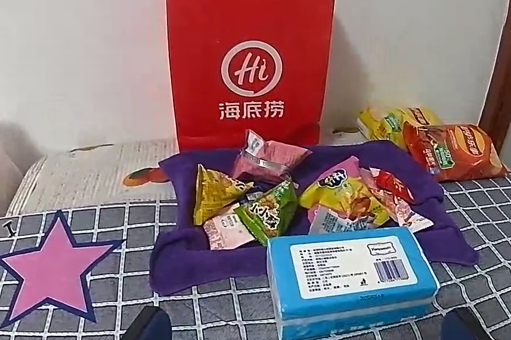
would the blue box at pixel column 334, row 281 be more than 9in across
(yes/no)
No
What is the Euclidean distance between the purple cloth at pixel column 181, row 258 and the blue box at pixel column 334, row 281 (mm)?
159mm
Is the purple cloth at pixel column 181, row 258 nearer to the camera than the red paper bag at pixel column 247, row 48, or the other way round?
The purple cloth
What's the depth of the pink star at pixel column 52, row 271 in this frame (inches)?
14.1in
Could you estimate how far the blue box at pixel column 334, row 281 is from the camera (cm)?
32.8cm
